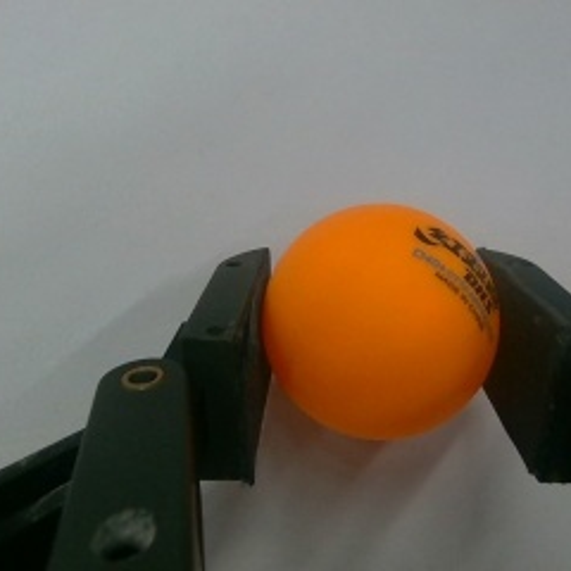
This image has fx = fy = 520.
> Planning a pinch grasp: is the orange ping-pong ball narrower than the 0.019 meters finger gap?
no
